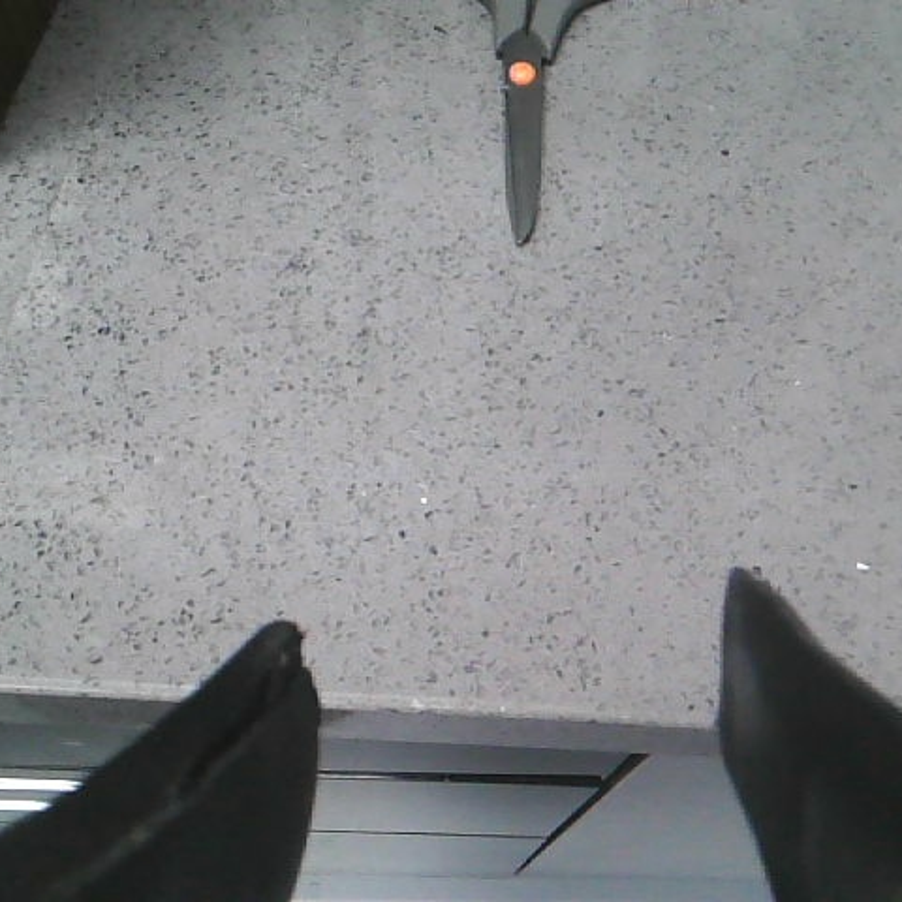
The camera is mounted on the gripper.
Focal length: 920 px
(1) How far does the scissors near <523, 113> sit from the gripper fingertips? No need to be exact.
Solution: 28 centimeters
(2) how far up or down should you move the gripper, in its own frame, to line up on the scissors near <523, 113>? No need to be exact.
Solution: 6 centimeters up
